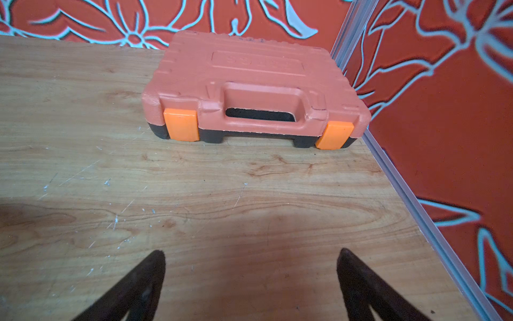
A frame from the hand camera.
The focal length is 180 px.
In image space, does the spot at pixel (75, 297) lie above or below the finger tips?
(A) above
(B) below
(B)

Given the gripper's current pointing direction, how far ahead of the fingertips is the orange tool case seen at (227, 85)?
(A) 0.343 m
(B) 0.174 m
(B)

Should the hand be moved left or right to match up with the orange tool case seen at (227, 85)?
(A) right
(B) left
(B)

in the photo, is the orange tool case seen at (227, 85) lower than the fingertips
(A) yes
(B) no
(B)

